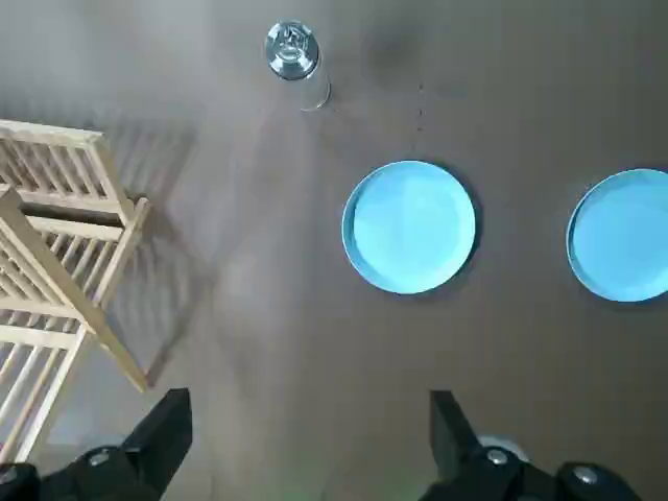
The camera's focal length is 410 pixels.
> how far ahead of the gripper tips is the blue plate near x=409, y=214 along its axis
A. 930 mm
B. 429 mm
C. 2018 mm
B. 429 mm
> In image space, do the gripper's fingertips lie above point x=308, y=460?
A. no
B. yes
B. yes
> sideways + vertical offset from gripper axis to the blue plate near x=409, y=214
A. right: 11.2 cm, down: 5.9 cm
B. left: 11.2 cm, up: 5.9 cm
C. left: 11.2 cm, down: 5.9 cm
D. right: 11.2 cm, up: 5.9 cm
D. right: 11.2 cm, up: 5.9 cm
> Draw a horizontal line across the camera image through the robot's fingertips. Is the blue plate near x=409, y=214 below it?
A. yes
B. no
B. no
